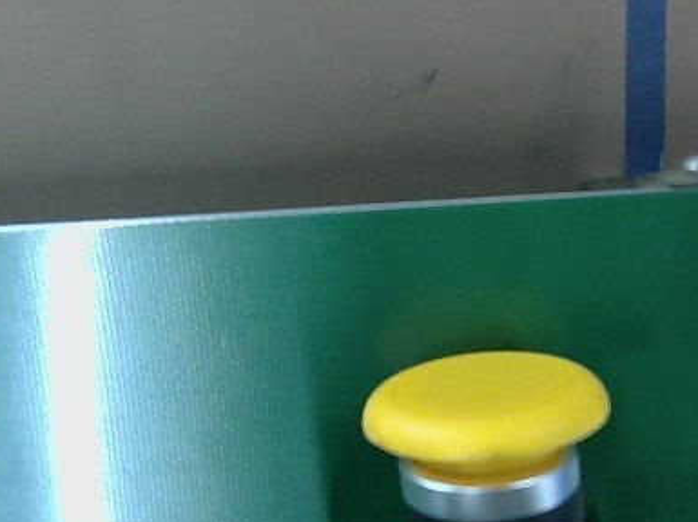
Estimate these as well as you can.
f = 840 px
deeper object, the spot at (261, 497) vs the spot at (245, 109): The spot at (245, 109)
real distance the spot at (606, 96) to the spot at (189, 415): 13.2cm
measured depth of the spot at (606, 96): 21.5cm
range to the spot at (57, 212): 23.3cm
